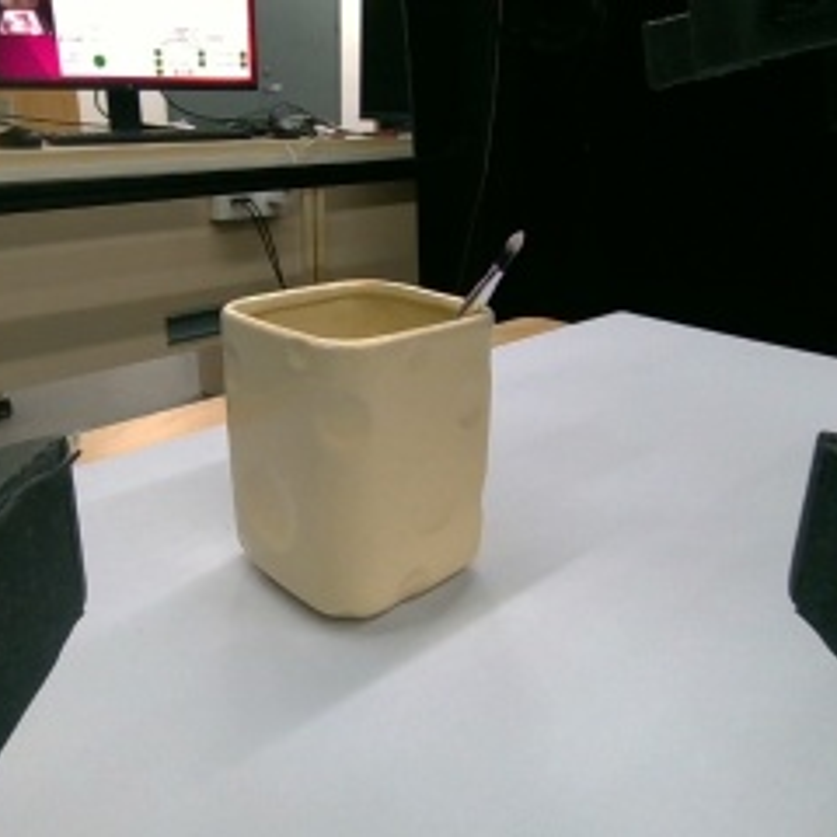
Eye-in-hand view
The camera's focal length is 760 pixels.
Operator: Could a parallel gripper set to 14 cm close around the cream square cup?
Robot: yes
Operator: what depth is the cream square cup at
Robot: I'd estimate 23.6 cm.
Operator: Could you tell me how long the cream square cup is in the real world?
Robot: It's 13.7 cm long.
